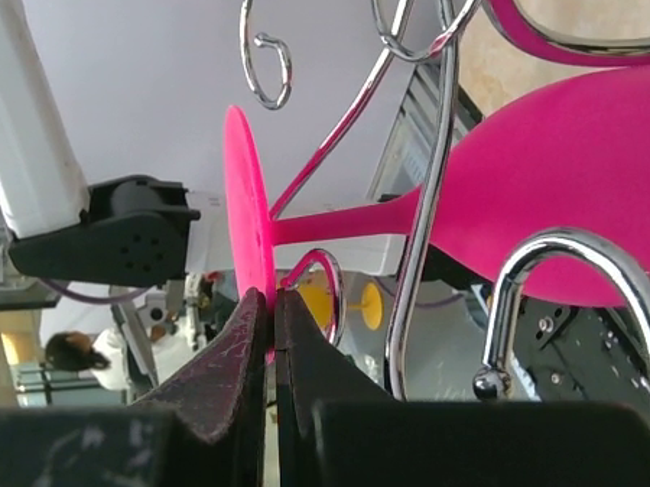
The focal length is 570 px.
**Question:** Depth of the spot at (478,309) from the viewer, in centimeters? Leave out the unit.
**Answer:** 65.7

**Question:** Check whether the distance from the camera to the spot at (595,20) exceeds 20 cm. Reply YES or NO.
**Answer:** YES.

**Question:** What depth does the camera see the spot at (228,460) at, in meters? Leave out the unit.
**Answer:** 0.045

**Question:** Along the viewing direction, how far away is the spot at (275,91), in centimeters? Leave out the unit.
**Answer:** 74.4

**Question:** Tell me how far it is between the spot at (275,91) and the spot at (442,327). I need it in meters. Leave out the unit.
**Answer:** 0.376

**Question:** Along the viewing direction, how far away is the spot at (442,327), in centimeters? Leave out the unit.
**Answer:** 73.3

